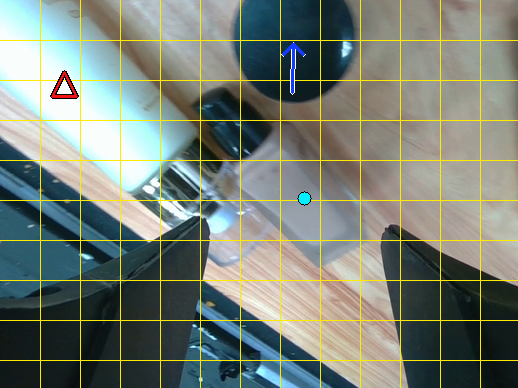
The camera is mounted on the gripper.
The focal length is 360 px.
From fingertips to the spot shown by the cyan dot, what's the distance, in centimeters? 2.1
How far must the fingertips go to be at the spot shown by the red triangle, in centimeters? 10.4
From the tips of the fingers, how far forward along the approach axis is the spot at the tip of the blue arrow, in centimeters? 3.8
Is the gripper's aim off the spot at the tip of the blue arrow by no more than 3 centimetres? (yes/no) no
